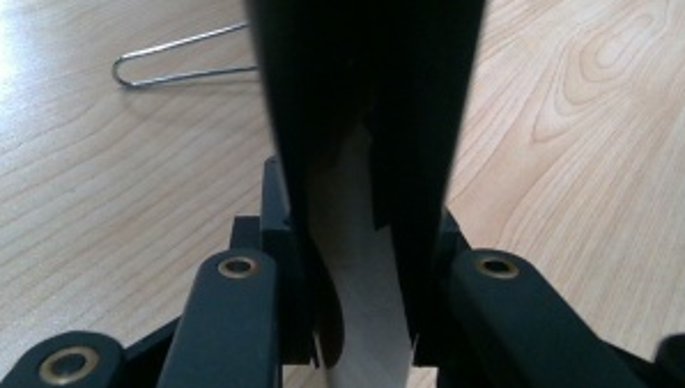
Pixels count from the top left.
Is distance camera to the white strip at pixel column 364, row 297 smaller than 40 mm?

nope

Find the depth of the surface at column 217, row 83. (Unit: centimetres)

approximately 20 cm

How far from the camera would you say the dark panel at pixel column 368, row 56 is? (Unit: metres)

approximately 0.04 m

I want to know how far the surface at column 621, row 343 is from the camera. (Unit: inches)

approximately 7 in

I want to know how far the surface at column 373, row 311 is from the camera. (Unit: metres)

approximately 0.07 m

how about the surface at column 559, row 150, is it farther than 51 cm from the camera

nope

